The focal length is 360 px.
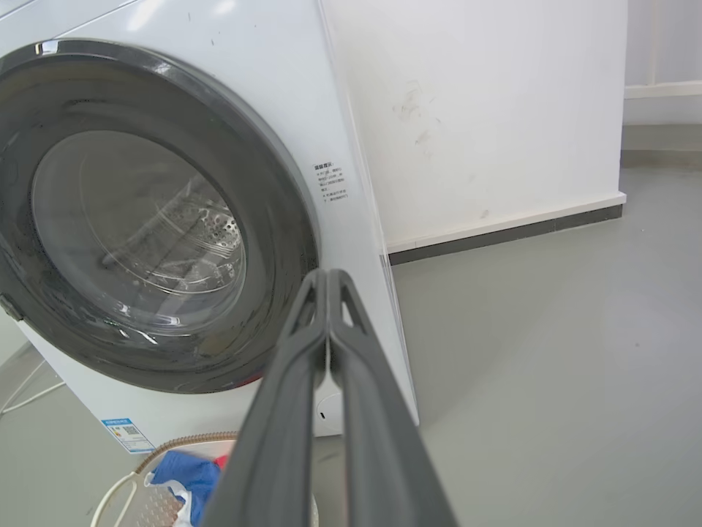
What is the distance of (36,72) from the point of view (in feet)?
1.044

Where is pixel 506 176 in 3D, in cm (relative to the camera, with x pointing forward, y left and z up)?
(102.7, -42.5, 24.2)

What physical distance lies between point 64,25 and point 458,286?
0.945 metres

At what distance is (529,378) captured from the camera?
0.720 meters

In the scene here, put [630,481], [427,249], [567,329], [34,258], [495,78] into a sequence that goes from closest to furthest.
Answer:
[34,258] → [630,481] → [567,329] → [495,78] → [427,249]

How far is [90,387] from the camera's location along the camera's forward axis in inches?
24.29

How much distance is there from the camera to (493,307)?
0.910 metres

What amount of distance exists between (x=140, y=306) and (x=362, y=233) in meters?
0.384

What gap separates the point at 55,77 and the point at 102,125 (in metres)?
0.058

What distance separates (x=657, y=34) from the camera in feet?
4.031

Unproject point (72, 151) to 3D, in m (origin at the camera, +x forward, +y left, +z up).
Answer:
(0.409, 0.342, 0.138)

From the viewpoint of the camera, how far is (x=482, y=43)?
864mm

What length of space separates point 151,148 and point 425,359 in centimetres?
67.3

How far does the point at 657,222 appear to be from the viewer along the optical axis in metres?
1.022

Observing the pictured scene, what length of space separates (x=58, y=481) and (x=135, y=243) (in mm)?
673

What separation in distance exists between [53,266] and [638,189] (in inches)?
60.16

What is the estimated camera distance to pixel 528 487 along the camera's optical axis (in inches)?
22.00

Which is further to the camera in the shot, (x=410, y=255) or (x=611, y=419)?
(x=410, y=255)

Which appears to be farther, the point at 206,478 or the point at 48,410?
the point at 48,410

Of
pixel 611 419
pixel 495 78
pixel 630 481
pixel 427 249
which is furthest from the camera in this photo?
pixel 427 249

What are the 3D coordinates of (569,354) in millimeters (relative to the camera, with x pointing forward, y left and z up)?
(743, -429, -180)

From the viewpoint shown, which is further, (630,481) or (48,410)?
(48,410)

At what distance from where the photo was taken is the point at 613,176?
103.3cm
